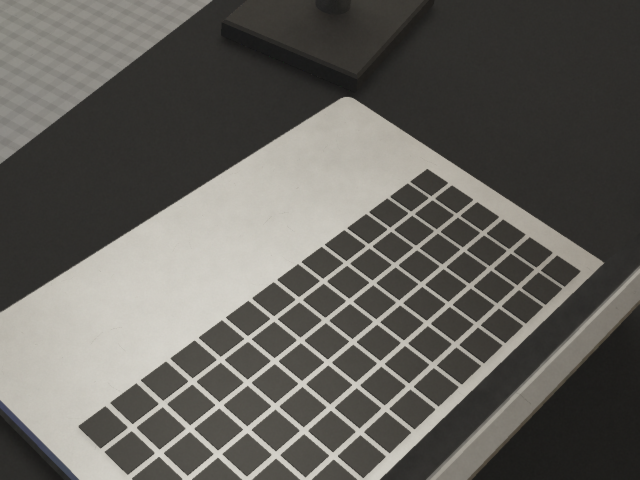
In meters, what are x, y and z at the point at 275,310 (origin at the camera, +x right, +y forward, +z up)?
(-0.023, 0.539, -0.037)

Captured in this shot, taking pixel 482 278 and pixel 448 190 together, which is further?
pixel 448 190

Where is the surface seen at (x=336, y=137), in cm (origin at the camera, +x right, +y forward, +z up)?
(1.0, 63.8, 6.3)

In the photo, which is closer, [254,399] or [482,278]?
[254,399]

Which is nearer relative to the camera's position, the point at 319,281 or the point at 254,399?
the point at 254,399

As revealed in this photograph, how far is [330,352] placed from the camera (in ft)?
1.720

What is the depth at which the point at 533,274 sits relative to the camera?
1.890ft

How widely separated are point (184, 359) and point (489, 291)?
0.170 metres

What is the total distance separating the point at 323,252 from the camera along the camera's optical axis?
1.871 feet

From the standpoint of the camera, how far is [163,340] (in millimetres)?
520

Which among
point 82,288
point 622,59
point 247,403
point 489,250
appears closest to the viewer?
point 247,403

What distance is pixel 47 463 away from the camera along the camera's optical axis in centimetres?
48.0

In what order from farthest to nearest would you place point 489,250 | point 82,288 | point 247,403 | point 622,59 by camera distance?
point 622,59, point 489,250, point 82,288, point 247,403

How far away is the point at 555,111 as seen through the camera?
0.697 m

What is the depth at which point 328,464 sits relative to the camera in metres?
0.480

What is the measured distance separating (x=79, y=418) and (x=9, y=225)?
145 millimetres

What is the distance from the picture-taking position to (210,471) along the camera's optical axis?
1.547ft

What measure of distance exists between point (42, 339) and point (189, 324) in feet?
0.239

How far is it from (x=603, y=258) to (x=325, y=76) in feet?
0.717

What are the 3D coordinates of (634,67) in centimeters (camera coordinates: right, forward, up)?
(22.5, 74.0, 12.3)

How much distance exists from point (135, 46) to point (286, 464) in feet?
5.610

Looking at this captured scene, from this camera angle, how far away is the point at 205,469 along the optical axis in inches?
18.58

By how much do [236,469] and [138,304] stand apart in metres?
0.109
